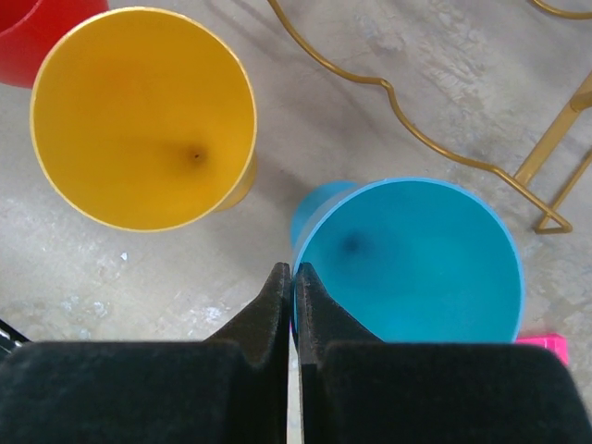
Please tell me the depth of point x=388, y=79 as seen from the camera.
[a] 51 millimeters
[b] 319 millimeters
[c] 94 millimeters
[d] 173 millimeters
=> b
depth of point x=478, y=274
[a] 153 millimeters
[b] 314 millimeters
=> a
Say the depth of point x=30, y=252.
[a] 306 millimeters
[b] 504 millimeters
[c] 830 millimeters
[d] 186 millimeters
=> a
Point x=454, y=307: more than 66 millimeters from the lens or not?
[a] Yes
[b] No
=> a
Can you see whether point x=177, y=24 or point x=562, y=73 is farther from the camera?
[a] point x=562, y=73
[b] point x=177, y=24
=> a
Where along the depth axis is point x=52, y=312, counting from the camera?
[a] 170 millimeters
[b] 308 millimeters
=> b
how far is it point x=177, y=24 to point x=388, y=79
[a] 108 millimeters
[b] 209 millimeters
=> b
